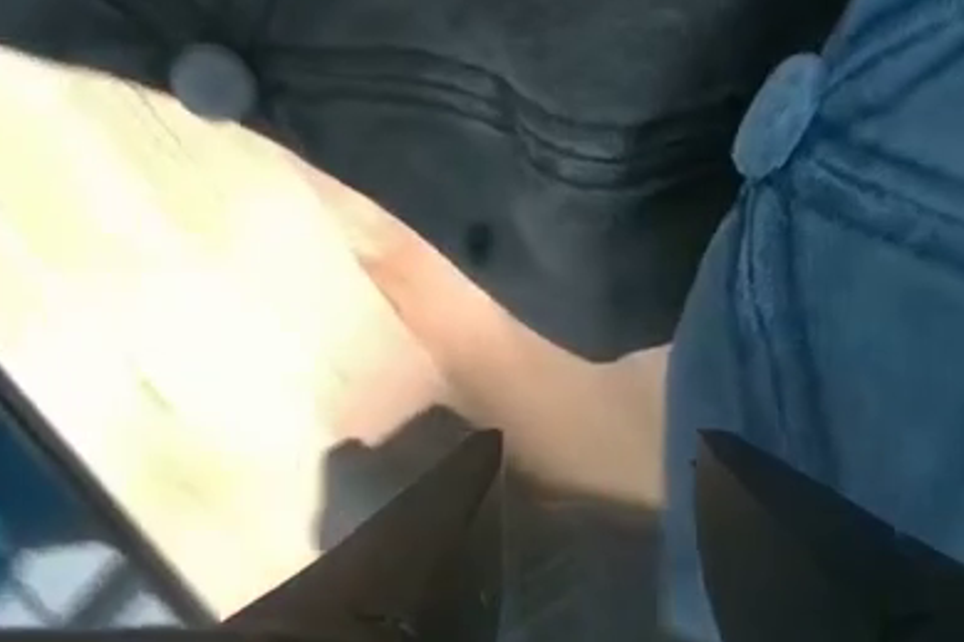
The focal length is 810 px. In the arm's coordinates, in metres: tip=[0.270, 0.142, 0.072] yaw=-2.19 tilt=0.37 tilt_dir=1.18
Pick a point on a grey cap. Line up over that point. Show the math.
Grey cap: pixel (365, 26)
Going straight down, the gripper lands at: (686, 310)
Error right in the image ≈ -0.071 m
Error up in the image ≈ 0.049 m
Image right, in the arm's axes = (cos(yaw), sin(yaw)) = (cos(-2.19), sin(-2.19)) = (-0.580, -0.814)
Image up, in the arm's axes = (-sin(yaw), cos(yaw)) = (0.814, -0.580)
Move = error right × image right + error up × image up = -0.071 × (-0.580, -0.814) + 0.049 × (0.814, -0.580) = (0.081, 0.029) m
New position = tip + move = (0.270, 0.142) + (0.081, 0.029) = (0.351, 0.171) m
Length of the move = √(0.081² + 0.029²) = 0.086 m
Lined up to begin with (within 0.02 m)? 0.086 ≥ 0.02, so no
